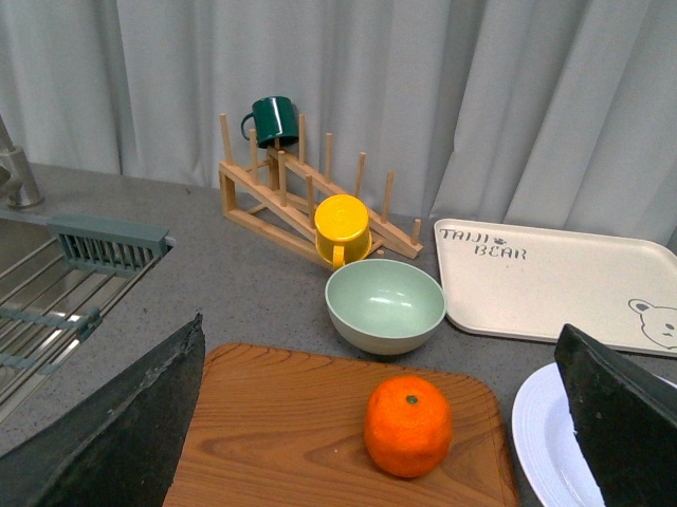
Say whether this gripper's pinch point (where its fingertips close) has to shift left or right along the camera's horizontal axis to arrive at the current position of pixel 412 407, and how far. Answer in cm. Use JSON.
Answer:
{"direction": "right", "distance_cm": 4.7}

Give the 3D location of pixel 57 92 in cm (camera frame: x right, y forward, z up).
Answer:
(-51.4, 76.6, 30.8)

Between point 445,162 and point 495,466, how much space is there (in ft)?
1.592

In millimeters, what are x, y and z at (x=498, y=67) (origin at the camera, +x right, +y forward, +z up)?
(229, 597, 275)

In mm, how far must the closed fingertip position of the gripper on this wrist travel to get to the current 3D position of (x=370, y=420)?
262

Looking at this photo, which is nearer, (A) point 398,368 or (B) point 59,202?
(A) point 398,368

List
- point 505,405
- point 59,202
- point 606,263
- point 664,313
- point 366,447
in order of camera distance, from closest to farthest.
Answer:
point 366,447, point 505,405, point 664,313, point 606,263, point 59,202

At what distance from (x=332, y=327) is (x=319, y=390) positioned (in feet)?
0.350

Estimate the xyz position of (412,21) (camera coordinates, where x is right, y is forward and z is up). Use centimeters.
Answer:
(10.4, 58.7, 33.5)

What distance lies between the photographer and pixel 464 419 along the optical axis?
402mm

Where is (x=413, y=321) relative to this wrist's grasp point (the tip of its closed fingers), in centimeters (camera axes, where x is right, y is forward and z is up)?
(8.0, 40.8, -5.6)

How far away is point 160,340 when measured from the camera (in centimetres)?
48.0

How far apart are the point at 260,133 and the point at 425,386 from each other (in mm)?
507

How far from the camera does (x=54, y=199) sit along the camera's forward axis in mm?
757

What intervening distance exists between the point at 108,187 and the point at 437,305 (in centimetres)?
67.0

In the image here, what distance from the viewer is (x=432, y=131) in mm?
670

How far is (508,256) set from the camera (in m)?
0.671

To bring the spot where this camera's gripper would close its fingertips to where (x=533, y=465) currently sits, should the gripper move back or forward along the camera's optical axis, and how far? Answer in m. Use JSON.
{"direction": "forward", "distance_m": 0.244}

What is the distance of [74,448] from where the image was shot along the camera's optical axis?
6.2cm

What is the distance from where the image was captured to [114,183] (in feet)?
2.695

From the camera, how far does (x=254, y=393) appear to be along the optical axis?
1.350 feet

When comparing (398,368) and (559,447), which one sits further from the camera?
(398,368)

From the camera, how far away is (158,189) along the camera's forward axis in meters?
0.811

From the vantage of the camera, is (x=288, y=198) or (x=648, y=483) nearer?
(x=648, y=483)

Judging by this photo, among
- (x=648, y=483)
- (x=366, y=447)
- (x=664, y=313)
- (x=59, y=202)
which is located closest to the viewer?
(x=648, y=483)

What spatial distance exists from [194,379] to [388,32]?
0.638 meters

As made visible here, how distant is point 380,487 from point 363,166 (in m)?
0.474
